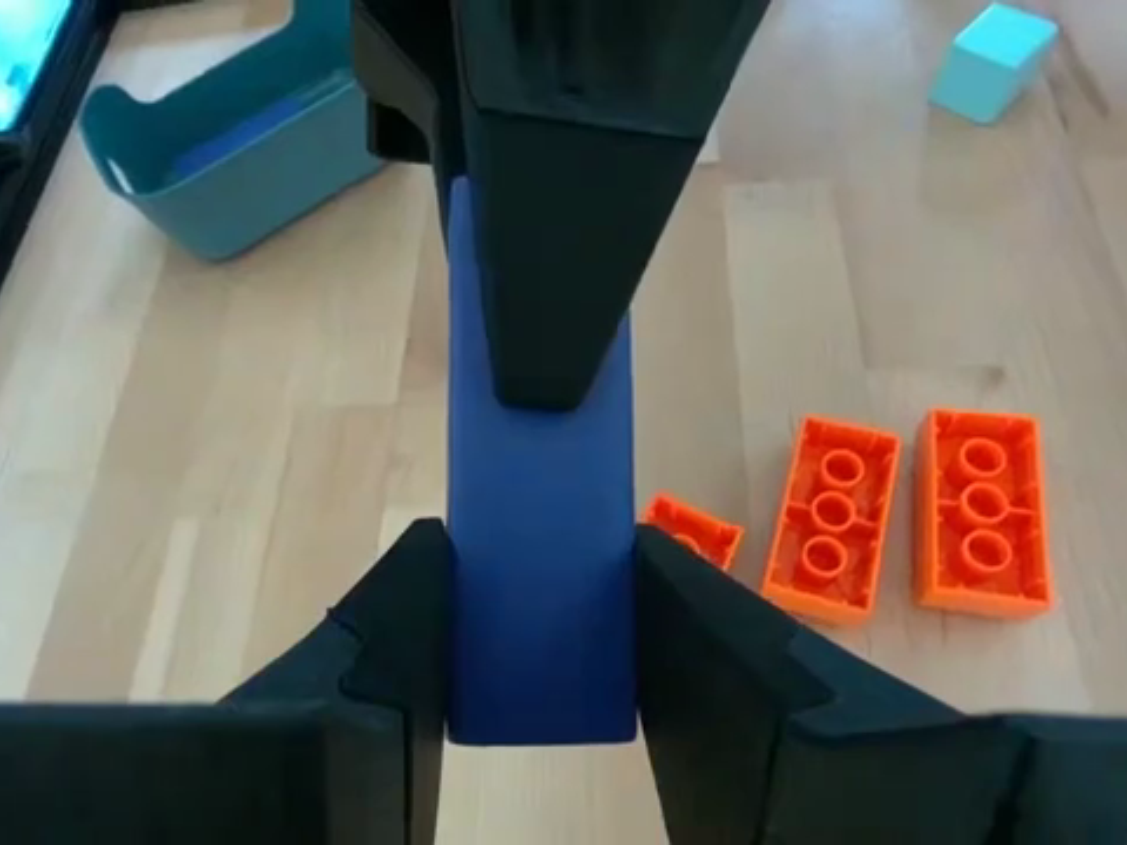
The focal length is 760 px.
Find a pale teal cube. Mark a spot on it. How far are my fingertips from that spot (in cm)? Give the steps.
Where the fingertips would meet: pixel (545, 563), depth ≈ 11.0 cm
Pale teal cube: pixel (996, 55), depth ≈ 30.6 cm
Ahead = object depth - fingertip depth = 30.6 - 11.0 = 19.6 cm
Right of the fingertips ≈ 20.3 cm
Down from the fingertips ≈ -17.2 cm
Straight-line distance = sqrt(ahead^2 + right^2 + down^2) = sqrt(19.6^2 + 20.3^2 + (-17.2)^2) = 33.0 cm
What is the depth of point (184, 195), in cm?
34.2
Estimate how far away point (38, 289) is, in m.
0.407
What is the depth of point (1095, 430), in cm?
26.6
